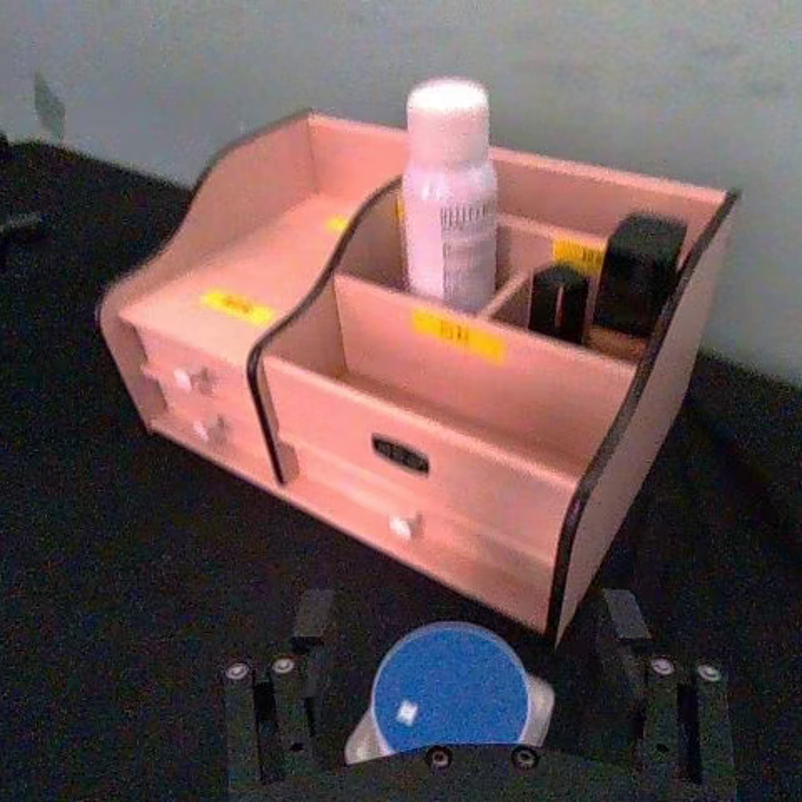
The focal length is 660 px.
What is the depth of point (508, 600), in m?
0.303
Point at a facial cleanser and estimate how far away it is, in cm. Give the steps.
Position in the image: (451, 186)
Edge pixels: (403, 194), (497, 194)
Size in the image = 497 - 403 = 94 px
True size ~ 4.2 cm
Depth = focal length * true size / size in the image = 660 * 4.2 / 94 = 29.5 cm
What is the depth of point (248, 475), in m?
0.372
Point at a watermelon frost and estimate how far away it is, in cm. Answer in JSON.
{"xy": [639, 266], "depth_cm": 26.2}
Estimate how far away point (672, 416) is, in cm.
38.0
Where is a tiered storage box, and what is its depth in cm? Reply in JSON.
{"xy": [408, 418], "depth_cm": 27.4}
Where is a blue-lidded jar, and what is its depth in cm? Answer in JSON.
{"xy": [451, 687], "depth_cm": 22.1}
